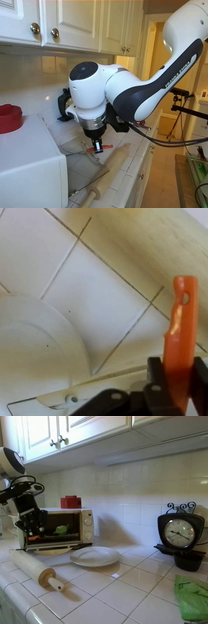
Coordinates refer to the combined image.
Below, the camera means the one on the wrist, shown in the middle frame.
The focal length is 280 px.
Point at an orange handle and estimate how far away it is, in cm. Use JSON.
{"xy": [182, 313], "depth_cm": 15.7}
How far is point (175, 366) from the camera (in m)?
0.160
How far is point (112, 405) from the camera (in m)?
0.113
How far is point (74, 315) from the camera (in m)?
0.327
